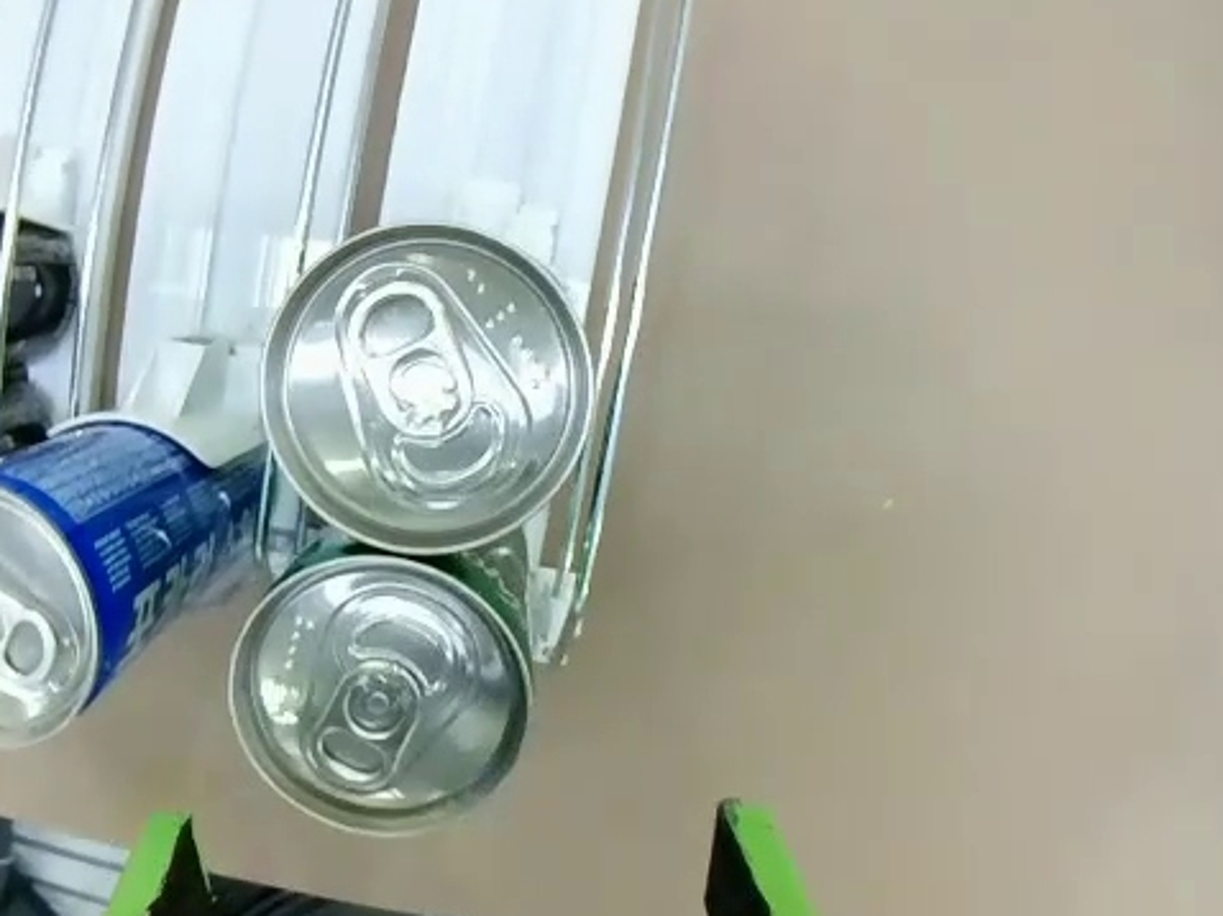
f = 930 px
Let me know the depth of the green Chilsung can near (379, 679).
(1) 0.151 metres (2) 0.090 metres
(1) 0.151 metres
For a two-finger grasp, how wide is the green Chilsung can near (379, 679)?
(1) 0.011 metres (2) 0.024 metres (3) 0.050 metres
(3) 0.050 metres
